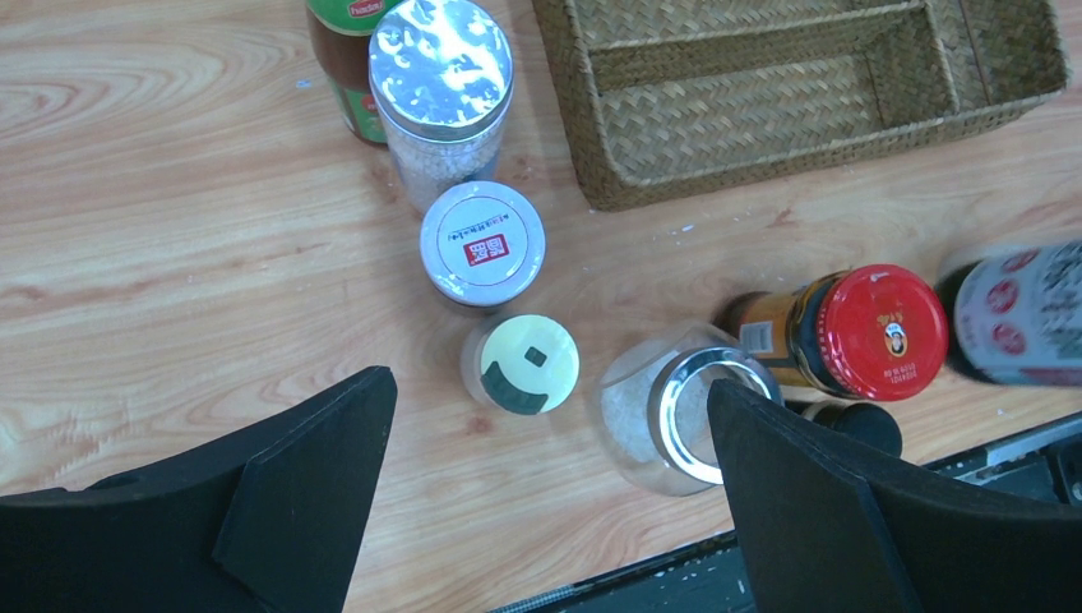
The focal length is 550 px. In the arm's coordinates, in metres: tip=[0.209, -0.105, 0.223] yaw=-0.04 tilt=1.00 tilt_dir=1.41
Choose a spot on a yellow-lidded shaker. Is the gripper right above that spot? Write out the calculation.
Yellow-lidded shaker: at (522, 364)
Going straight down, the gripper lands at: (509, 379)
Error right in the image ≈ 0.006 m
Error up in the image ≈ 0.006 m
Image right, in the arm's axes = (cos(yaw), sin(yaw)) = (cos(-0.04), sin(-0.04)) = (0.999, -0.040)
Image up, in the arm's axes = (-sin(yaw), cos(yaw)) = (0.040, 0.999)
Move = error right × image right + error up × image up = 0.006 × (0.999, -0.040) + 0.006 × (0.040, 0.999) = (0.006, 0.006) m
Goal = tip + move = (0.209, -0.105) + (0.006, 0.006) = (0.215, -0.099) m
Length of the move = √(0.006² + 0.006²) = 0.008 m
Lined up (within 0.02 m)? 0.008 < 0.02, so yes
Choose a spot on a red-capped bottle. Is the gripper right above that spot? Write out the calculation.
Red-capped bottle: at (867, 333)
Going straight down, the gripper lands at: (509, 379)
Error right in the image ≈ 0.163 m
Error up in the image ≈ 0.024 m
Image right, in the arm's axes = (cos(yaw), sin(yaw)) = (cos(-0.04), sin(-0.04)) = (0.999, -0.040)
Image up, in the arm's axes = (-sin(yaw), cos(yaw)) = (0.040, 0.999)
Move = error right × image right + error up × image up = 0.163 × (0.999, -0.040) + 0.024 × (0.040, 0.999) = (0.164, 0.017) m
Goal = tip + move = (0.209, -0.105) + (0.164, 0.017) = (0.373, -0.088) m
Length of the move = √(0.164² + 0.017²) = 0.165 m
Lined up (within 0.02 m)? 0.165 ≥ 0.02, so no
